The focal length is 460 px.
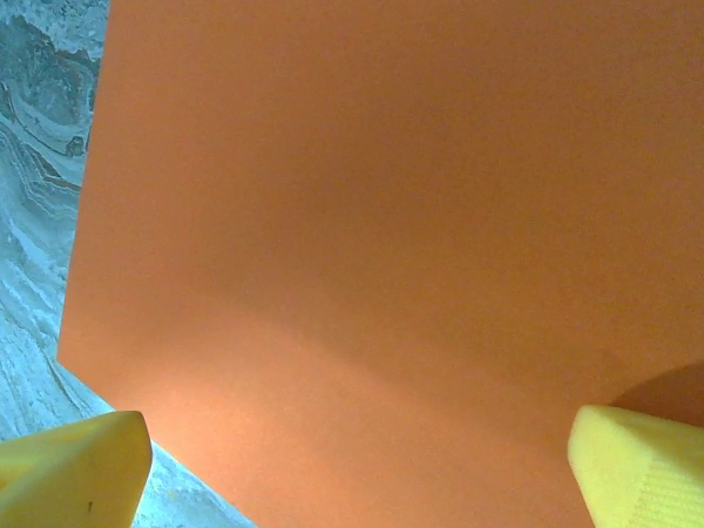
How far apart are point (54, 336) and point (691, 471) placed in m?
0.196

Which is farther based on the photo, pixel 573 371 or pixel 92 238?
pixel 92 238

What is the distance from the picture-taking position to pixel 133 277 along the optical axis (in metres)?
0.149

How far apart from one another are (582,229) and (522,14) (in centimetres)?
4.3

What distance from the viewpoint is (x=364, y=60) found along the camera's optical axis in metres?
0.103

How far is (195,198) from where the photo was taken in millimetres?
132

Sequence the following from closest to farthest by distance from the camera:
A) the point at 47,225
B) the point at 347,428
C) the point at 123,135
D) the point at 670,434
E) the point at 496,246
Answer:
the point at 670,434 < the point at 496,246 < the point at 347,428 < the point at 123,135 < the point at 47,225

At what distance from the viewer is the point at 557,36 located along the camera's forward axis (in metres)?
0.085

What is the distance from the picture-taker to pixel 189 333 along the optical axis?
0.461 feet

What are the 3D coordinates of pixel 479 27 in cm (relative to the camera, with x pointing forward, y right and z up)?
(9.1, 2.6, 4.8)

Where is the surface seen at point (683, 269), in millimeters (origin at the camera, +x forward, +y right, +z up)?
(81, 60, -1)

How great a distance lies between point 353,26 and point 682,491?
0.345 ft

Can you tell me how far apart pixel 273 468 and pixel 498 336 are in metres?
0.078

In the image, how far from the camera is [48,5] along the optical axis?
0.489ft

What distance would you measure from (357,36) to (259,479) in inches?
4.85

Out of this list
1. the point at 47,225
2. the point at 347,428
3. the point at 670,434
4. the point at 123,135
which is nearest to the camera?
the point at 670,434

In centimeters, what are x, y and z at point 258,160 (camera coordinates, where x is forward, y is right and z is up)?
(12.0, -2.4, 2.7)

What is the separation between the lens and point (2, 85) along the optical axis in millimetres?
167

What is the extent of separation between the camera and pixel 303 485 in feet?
0.423

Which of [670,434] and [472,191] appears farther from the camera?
[472,191]

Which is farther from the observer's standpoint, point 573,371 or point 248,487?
point 248,487

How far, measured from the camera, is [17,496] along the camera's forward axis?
6.3 centimetres

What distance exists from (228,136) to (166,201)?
3.1 centimetres
